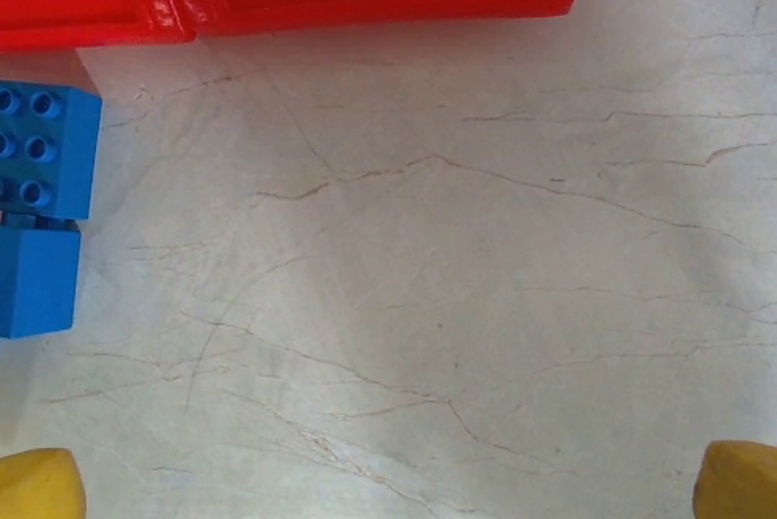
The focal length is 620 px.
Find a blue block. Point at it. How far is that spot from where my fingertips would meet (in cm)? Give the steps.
Where the fingertips would meet: at (387, 480), depth: about 9.3 cm
Blue block: at (46, 125), depth: about 22.2 cm
Forward = object depth - fingertip depth = 22.2 - 9.3 = 12.9 cm
Right of the fingertips: about -12.1 cm
Down from the fingertips: about -7.9 cm
Total distance = sqrt(forward^2 + right^2 + down^2) = sqrt(12.9^2 + (-12.1)^2 + (-7.9)^2) = 19.4 cm
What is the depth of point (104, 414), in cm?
23.9
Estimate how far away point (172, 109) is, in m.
0.235
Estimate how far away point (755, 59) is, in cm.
20.2
